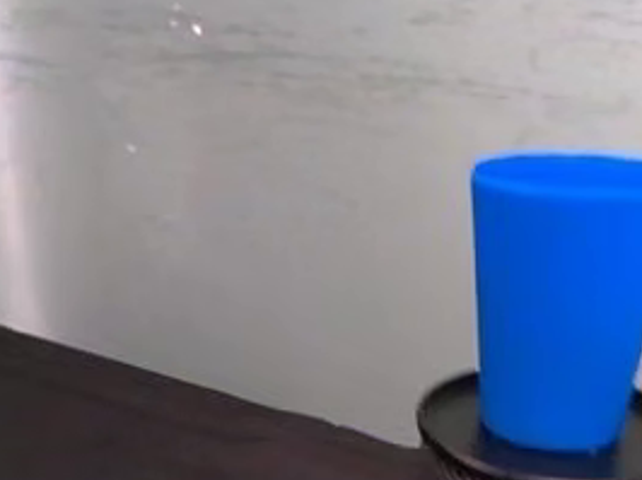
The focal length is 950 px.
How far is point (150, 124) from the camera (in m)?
0.909
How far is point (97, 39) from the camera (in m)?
0.911
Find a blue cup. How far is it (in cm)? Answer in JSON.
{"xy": [573, 227], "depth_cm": 25.6}
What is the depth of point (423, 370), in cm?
82.7
